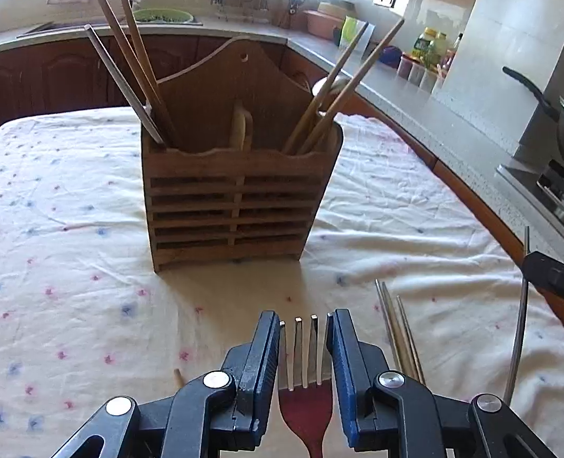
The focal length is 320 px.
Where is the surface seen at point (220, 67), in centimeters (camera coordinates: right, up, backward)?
(-5.0, 12.8, -23.1)

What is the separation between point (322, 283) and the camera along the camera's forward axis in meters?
0.302

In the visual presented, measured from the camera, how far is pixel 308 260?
0.322m

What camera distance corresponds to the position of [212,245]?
10.74 inches

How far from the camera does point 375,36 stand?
1.458 meters

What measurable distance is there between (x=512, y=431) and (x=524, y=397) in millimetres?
289

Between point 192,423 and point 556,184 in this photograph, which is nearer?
point 192,423

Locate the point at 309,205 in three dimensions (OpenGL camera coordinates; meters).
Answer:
(0.023, 0.020, -0.274)

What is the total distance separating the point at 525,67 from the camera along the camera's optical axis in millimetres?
588

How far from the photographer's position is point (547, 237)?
38.0 cm

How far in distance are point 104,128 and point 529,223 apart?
676mm

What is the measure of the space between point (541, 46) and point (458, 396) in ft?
2.794

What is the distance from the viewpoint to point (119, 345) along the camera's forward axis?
209mm

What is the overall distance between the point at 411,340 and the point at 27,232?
0.393 m

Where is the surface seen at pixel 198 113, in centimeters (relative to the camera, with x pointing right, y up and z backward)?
(-6.8, 9.2, -24.5)

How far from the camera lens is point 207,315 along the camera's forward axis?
0.249m

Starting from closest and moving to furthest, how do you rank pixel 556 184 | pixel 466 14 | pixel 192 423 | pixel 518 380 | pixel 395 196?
pixel 192 423
pixel 518 380
pixel 395 196
pixel 556 184
pixel 466 14

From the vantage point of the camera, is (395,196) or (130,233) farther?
(395,196)

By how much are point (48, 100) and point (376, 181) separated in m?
1.295

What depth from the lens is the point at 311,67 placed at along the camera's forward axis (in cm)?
102.2

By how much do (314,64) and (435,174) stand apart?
2.080 feet

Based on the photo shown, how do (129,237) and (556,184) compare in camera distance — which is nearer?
(129,237)

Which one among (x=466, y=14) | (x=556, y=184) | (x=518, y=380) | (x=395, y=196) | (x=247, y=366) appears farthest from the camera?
(x=466, y=14)
